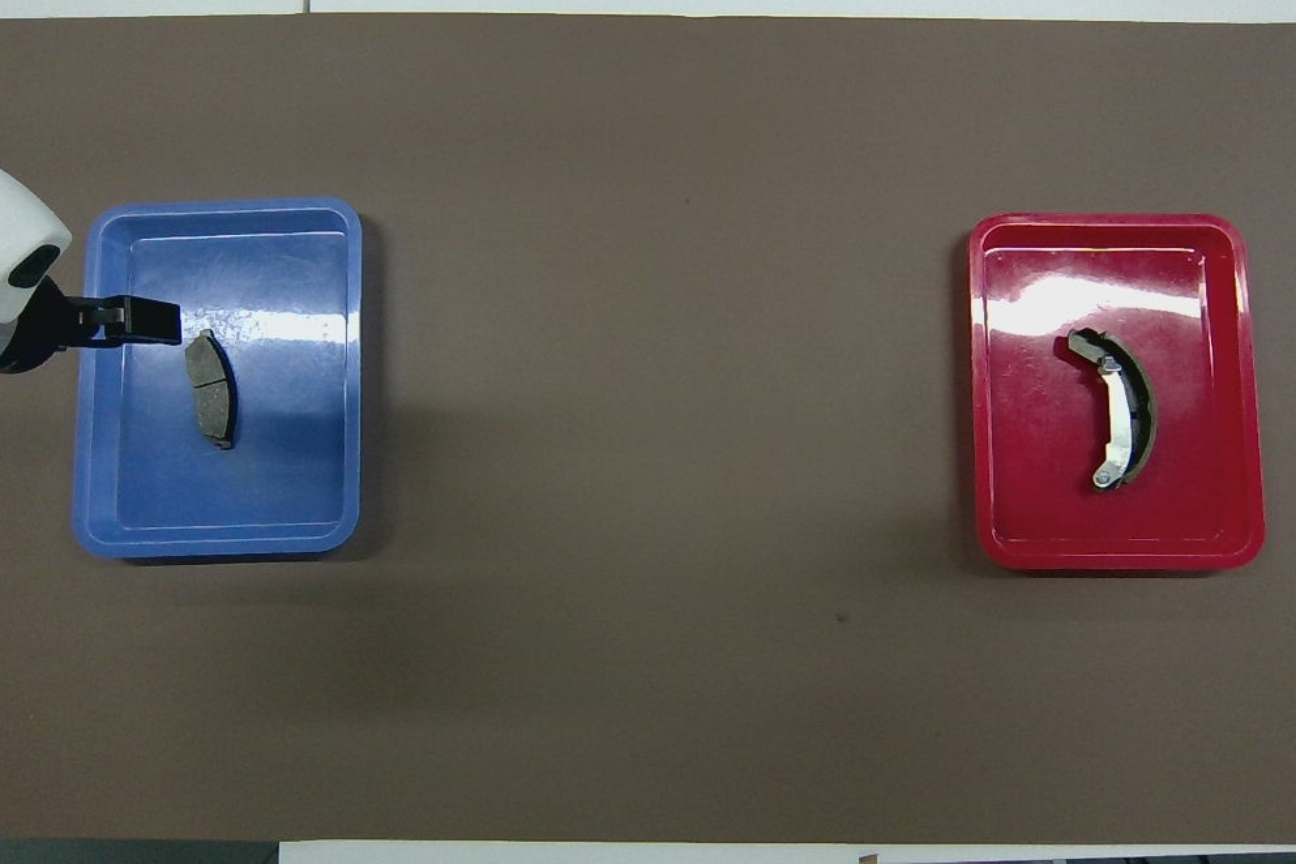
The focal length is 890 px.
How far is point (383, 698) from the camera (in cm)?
82.5
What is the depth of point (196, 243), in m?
0.870
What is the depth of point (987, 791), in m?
0.816
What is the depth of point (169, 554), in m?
0.814
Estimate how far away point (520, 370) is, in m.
0.864
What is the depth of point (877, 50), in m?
0.895
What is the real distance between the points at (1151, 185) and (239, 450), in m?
0.919
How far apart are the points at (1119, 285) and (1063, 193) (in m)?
0.105
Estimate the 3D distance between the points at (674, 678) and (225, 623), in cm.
42.1
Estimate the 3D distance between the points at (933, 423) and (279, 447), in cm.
62.2
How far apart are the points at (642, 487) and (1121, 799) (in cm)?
52.0
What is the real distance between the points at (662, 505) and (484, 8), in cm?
53.2
